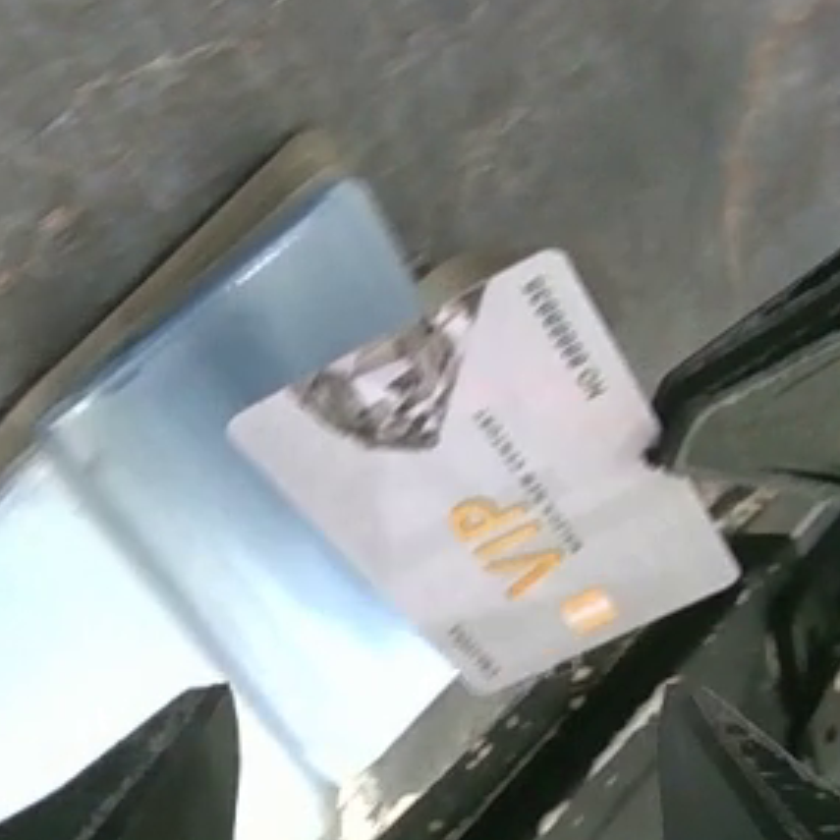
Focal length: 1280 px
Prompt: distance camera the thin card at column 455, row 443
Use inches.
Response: 7.6 inches

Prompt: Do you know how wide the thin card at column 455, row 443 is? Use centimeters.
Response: 5.3 centimeters

